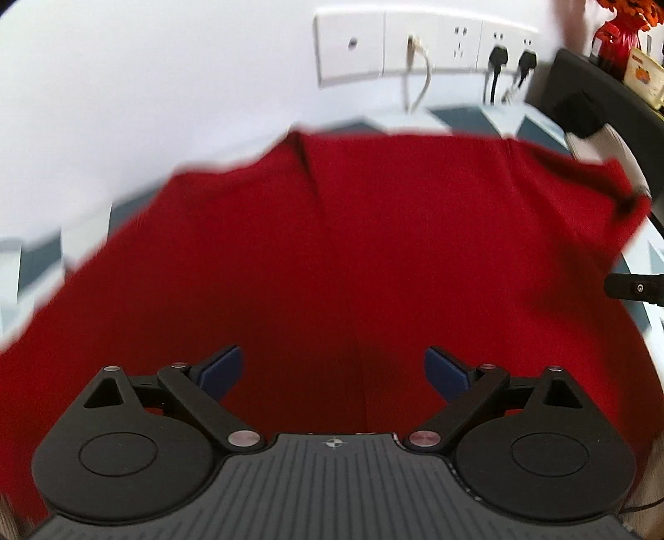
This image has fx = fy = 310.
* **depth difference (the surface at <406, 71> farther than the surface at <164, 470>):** 297 millimetres
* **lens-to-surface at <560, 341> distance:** 199 millimetres
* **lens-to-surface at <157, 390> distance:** 81 millimetres
